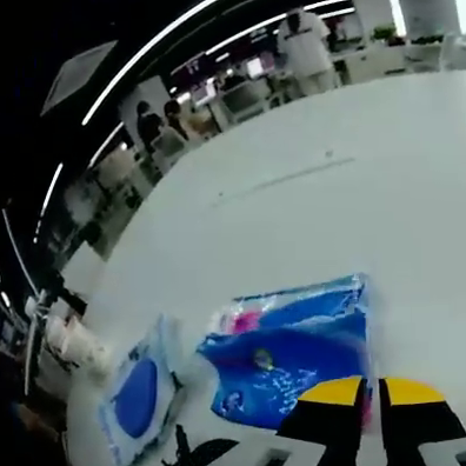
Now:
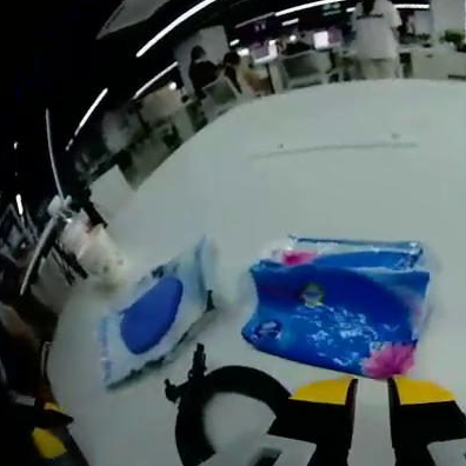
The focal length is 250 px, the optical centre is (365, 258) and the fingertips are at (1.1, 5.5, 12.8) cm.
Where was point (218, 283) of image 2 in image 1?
[185, 357]
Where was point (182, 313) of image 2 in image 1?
[160, 394]
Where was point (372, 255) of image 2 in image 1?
[315, 301]
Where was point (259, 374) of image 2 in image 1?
[234, 445]
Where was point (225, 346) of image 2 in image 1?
[201, 422]
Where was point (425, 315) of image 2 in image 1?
[372, 353]
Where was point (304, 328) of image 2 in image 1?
[263, 394]
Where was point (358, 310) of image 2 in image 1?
[307, 365]
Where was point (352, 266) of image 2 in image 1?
[293, 321]
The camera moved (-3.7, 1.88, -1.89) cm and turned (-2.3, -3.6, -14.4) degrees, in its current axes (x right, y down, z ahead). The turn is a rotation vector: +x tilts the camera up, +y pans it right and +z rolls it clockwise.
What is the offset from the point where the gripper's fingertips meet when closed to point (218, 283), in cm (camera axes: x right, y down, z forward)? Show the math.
Match in image 1: (185, 357)
Lens distortion: too large to triangulate
Estimated depth: about 21.2 cm
Right of the camera: about -14.3 cm
Down from the camera: about 2.4 cm
Offset = (right, down, depth) - fingertips = (-14.3, 2.4, 21.2) - (1.1, 5.5, 12.8) = (-15.4, -3.1, 8.4) cm
Between the fingers? no
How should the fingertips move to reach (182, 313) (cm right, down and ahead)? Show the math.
Match in image 1: (160, 394)
Lens distortion: too large to triangulate
Estimated depth: about 18.1 cm
Right of the camera: about -16.8 cm
Down from the camera: about 5.1 cm
Offset = (right, down, depth) - fingertips = (-16.8, 5.1, 18.1) - (1.1, 5.5, 12.8) = (-17.9, -0.4, 5.3) cm
Between the fingers? no
